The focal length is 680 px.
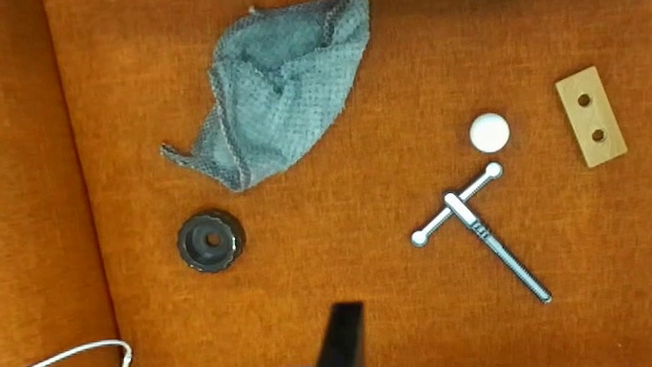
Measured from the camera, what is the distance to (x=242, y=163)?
671mm

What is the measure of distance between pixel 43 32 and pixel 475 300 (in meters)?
0.493

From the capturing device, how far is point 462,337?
2.237 feet

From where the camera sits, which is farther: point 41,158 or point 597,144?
point 41,158

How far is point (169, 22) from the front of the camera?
2.295ft

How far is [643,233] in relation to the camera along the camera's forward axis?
642mm

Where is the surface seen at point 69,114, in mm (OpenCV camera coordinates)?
(-248, -65, 725)

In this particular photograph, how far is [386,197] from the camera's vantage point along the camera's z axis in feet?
2.237

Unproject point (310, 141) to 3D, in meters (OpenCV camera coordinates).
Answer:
(-0.013, -0.039, 0.669)

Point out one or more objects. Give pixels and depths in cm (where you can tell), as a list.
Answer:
- black ring (210,241)
- grey cloth (287,85): 65.5 cm
- wooden block (592,116): 63.0 cm

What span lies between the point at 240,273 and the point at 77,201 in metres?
0.172

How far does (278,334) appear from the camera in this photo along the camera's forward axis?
712 mm

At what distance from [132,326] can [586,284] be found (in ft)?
1.544

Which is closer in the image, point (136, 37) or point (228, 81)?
point (228, 81)

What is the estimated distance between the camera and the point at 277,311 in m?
0.709

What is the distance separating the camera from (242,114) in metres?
0.658

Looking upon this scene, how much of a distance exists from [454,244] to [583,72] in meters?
0.208
